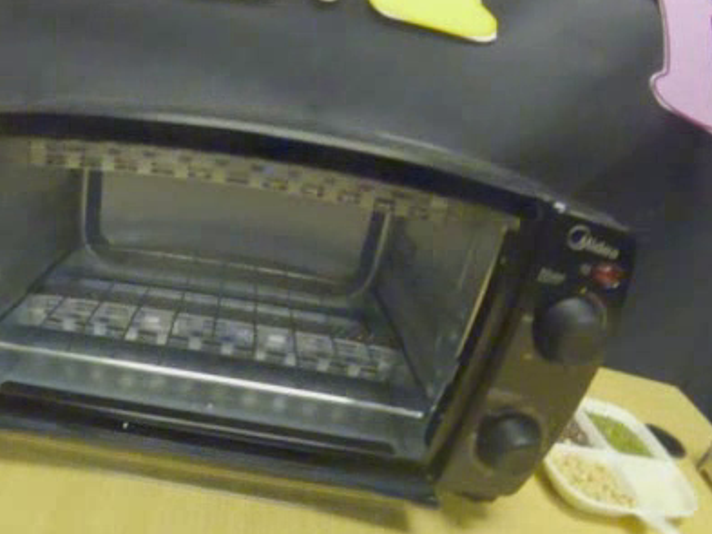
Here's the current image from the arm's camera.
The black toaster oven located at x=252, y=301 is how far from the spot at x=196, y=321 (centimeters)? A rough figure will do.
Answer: About 6 centimeters
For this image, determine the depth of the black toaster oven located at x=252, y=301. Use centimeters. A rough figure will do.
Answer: About 42 centimeters
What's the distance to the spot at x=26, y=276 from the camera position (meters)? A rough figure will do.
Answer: About 0.31 meters
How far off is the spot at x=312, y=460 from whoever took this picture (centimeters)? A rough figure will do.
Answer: About 29 centimeters
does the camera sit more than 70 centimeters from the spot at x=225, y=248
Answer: No
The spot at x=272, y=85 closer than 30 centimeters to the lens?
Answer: No
